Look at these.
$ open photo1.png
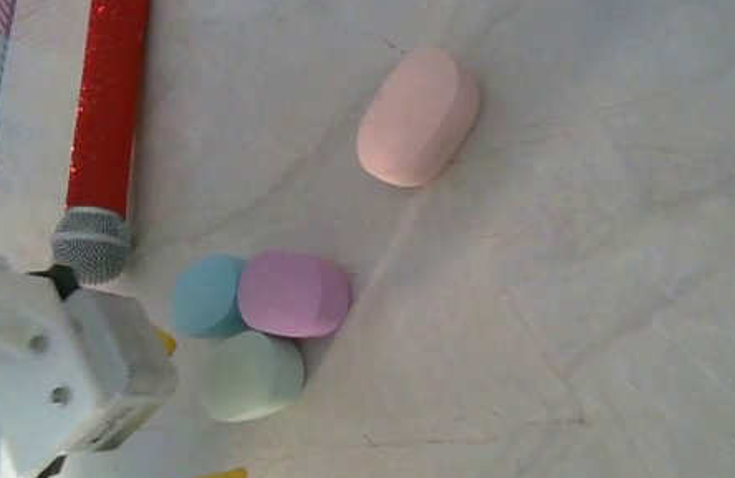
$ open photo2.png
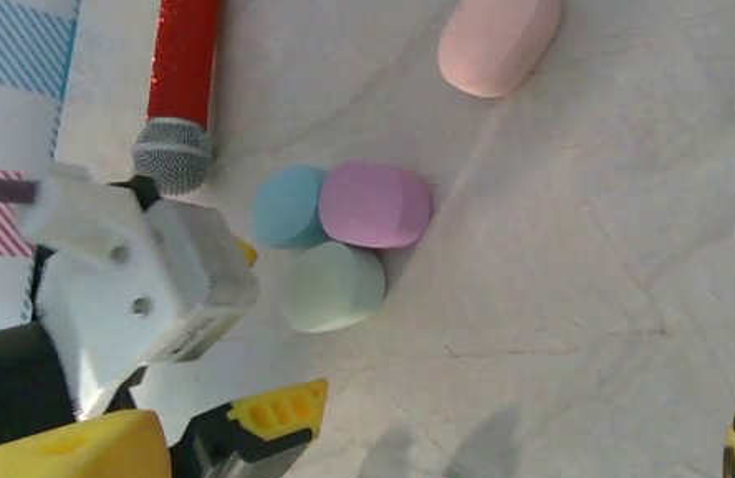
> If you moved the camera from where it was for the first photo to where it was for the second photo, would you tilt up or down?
down
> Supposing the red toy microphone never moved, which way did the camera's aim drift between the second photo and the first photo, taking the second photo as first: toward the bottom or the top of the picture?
the top
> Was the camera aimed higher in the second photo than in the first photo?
no
